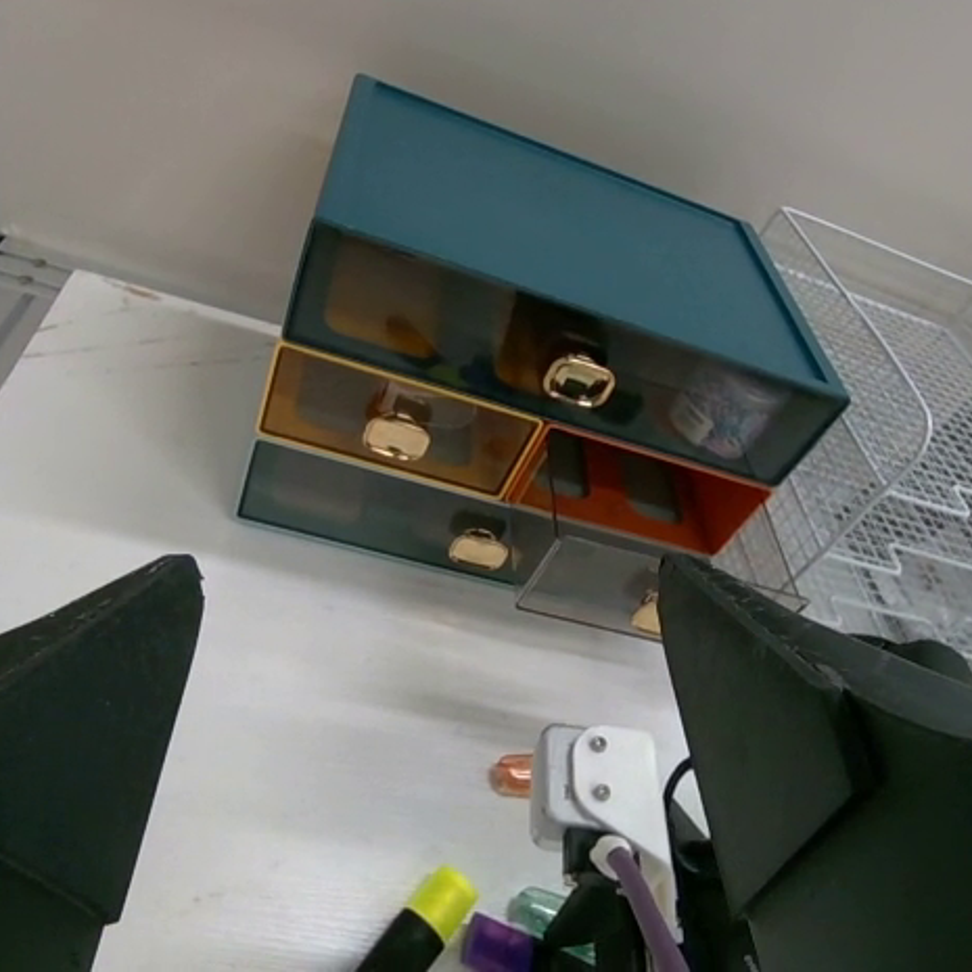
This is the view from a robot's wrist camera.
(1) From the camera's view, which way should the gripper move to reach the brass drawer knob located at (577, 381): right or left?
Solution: right
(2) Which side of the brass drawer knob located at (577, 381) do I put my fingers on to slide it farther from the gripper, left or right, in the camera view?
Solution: left
